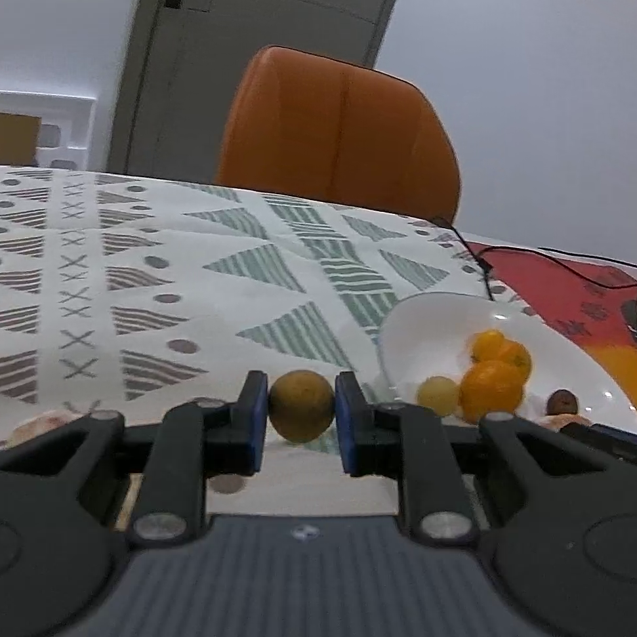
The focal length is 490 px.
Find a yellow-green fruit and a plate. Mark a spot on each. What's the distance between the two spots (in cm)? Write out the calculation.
Yellow-green fruit: pixel (302, 396), depth ≈ 13.0 cm
Plate: pixel (426, 331), depth ≈ 33.5 cm
Offset in the image plane ≈ 8.7 cm
Depth offset = 33.5 - 13.0 = 20.5 cm
Distance = √(offset in the image plane² + depth offset²) = √(8.7² + 20.5²) = 22.3 cm
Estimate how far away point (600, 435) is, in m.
0.177
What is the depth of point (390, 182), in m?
0.898
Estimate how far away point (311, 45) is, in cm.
165.1
